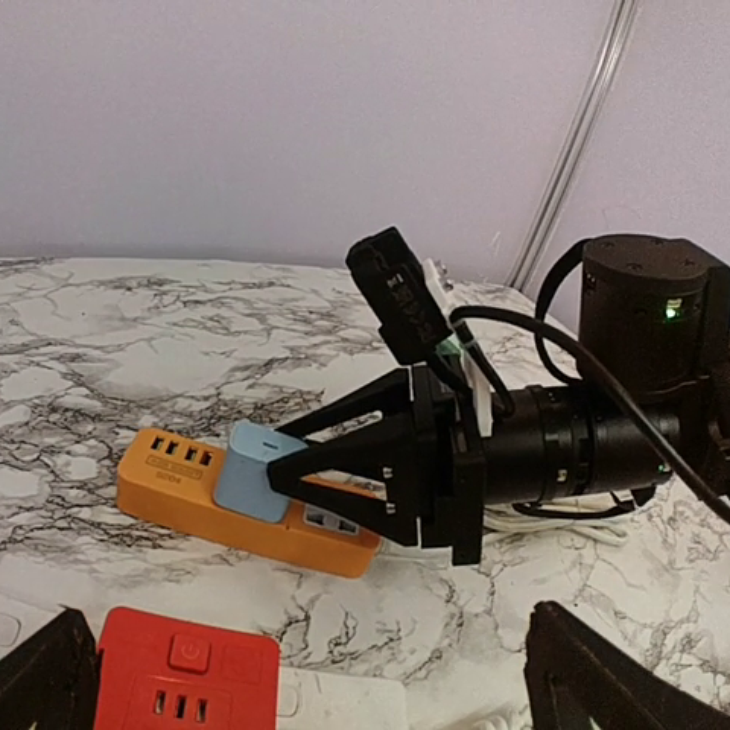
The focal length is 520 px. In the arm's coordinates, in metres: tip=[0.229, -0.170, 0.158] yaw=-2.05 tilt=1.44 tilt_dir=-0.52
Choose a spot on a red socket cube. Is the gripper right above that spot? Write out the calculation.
Red socket cube: pixel (175, 677)
Where the gripper would land: below the picture
Offset right in the picture ≈ -0.024 m
Offset up in the picture ≈ 0.016 m
Picture right, in the arm's axes = (cos(yaw), sin(yaw)) = (cos(-2.05), sin(-2.05)) = (-0.461, -0.887)
Picture up, in the arm's axes = (-sin(yaw), cos(yaw)) = (0.887, -0.461)
Move = offset right × picture right + offset up × picture up = -0.024 × (-0.461, -0.887) + 0.016 × (0.887, -0.461) = (0.025, 0.014) m
Target = tip + move = (0.229, -0.170) + (0.025, 0.014) = (0.254, -0.156) m
Length of the move = √(0.025² + 0.014²) = 0.029 m
Lined up (within 0.02 m)? 0.029 ≥ 0.02, so no
